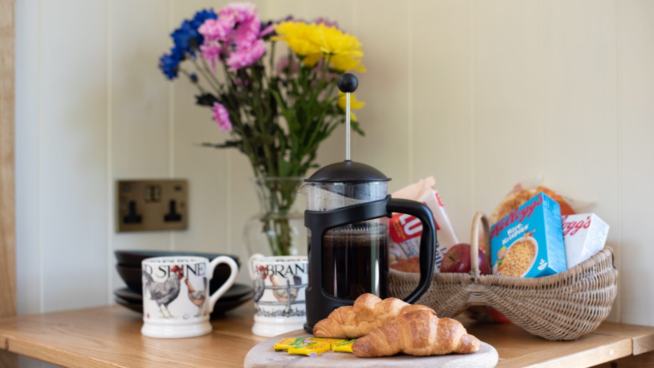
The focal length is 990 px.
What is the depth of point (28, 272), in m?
1.530
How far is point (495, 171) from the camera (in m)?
1.474
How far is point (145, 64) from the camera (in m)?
1.687
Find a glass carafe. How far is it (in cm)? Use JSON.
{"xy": [351, 240], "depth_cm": 117.9}
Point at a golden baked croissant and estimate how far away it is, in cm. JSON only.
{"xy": [417, 336], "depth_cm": 101.8}
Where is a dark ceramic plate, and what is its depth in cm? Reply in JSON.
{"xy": [214, 315], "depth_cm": 146.0}
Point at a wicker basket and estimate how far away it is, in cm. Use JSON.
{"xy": [523, 297], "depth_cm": 119.4}
